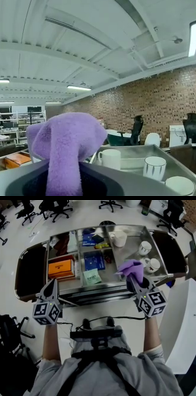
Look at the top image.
What is the depth value of pixel (68, 53)?
Options: 7.1 ft | 3.6 ft | 1.8 ft

7.1 ft

From the camera, how far is pixel (78, 70)?
Options: 10.1 ft | 4.6 ft | 47.6 ft | 21.9 ft

10.1 ft

So how far is pixel (117, 58) from pixel (2, 45)?
Options: 36.8 ft | 9.6 ft | 18.8 ft

9.6 ft

Is the distance from the camera to pixel (2, 45) greater than the distance to pixel (134, 157)?
Options: No | Yes

Yes

Give an estimate of the distance between pixel (68, 53) and pixel (120, 56).
Options: 2.8 ft | 4.9 ft

4.9 ft

Find out if pixel (95, 60) is farther than 7 ft from the camera
Options: Yes | No

Yes

Give the depth of pixel (117, 58) relative to the camera.
Options: 2.5 ft | 4.8 ft | 17.5 ft | 9.2 ft

9.2 ft

